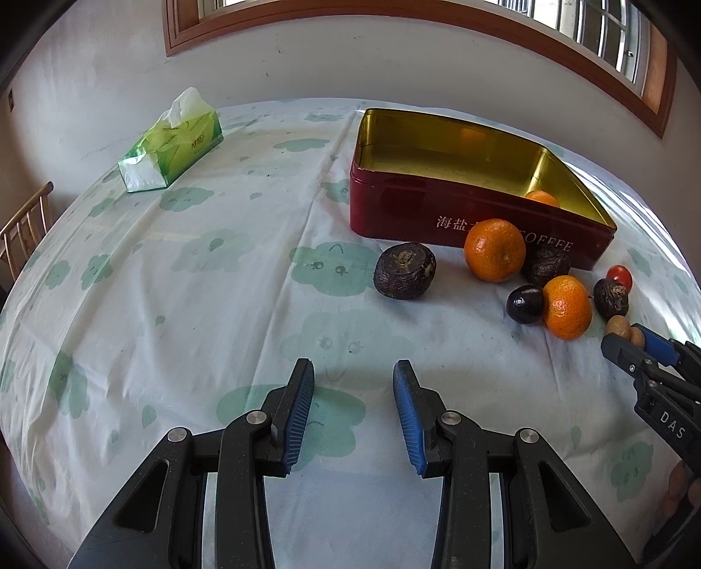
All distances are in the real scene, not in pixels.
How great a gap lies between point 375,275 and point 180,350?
122 millimetres

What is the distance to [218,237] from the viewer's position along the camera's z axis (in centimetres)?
18.7

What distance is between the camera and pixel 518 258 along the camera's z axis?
0.143 meters

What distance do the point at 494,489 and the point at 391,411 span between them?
6.8 cm

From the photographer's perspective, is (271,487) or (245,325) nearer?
(271,487)

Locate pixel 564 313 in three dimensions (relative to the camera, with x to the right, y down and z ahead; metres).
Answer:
(0.121, 0.010, 0.118)

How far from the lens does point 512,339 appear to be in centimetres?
13.7

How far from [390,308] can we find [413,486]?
0.311 ft

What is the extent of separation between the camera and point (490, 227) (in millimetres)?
143

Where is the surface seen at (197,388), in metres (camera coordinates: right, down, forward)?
(-0.081, 0.048, 0.118)

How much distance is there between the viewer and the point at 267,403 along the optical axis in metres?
0.085

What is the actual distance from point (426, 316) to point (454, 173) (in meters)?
0.193

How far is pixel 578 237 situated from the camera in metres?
0.153

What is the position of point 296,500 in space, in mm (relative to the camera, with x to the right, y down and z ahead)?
(-24, 88, 90)

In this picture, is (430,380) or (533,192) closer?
(430,380)

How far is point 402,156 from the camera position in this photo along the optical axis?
27.3 cm

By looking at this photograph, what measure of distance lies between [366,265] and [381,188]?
0.050m

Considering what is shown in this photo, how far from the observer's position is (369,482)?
0.096 m

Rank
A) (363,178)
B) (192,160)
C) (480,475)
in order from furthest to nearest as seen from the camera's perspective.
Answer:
1. (192,160)
2. (363,178)
3. (480,475)

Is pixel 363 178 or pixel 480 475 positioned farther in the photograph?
pixel 363 178

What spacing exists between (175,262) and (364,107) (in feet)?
1.384

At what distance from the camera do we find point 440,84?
46.7cm

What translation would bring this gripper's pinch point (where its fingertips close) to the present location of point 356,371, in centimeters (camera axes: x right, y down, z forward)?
(0.3, 0.2, -0.2)

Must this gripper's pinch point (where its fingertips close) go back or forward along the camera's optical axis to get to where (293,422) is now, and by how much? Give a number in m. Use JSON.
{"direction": "back", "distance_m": 0.051}

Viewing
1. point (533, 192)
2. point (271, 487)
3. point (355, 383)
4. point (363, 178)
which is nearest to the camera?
point (271, 487)

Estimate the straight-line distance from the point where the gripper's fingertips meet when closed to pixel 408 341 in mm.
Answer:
33

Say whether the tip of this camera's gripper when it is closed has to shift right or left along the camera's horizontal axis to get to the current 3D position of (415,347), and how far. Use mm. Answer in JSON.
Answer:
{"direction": "right", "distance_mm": 34}
